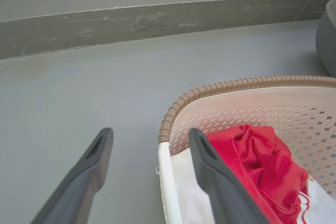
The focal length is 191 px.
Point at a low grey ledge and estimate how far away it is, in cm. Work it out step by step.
Pixel: (90, 32)
Edge pixels: (109, 9), (114, 42)
Apparent span = sqrt((114 - 109)^2 + (42 - 9)^2) = 33 px
True span ≈ 6.7 cm
Distance from the camera = focal length * true span / apparent span = 191 * 6.7 / 33 = 38.8 cm
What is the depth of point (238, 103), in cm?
23.4
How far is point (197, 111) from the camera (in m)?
0.22
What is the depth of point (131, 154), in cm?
30.8
